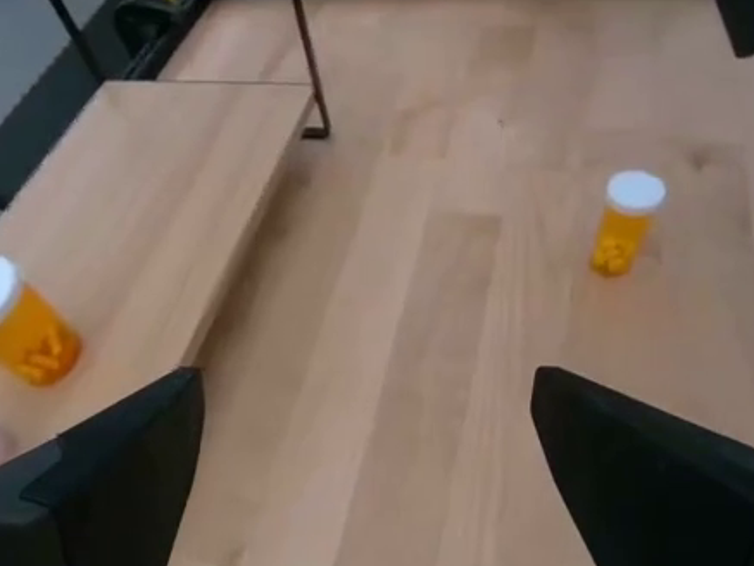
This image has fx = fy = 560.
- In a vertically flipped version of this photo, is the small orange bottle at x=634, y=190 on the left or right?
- Right.
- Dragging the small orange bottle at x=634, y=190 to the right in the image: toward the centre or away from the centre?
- Away from the centre.
